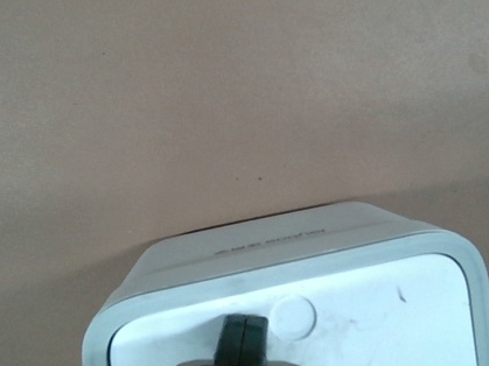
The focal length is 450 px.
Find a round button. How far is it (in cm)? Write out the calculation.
Location: (295, 316)
Edge pixels: (270, 319), (315, 319)
Size in the image = 315 - 270 = 45 px
Actual size ≈ 1.6 cm
Depth = focal length * actual size / size in the image = 450 * 1.6 / 45 = 16.0 cm
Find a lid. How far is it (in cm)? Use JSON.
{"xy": [386, 316], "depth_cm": 15.7}
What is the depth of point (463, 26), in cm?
26.7
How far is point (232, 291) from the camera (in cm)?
15.2
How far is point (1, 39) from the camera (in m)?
0.24
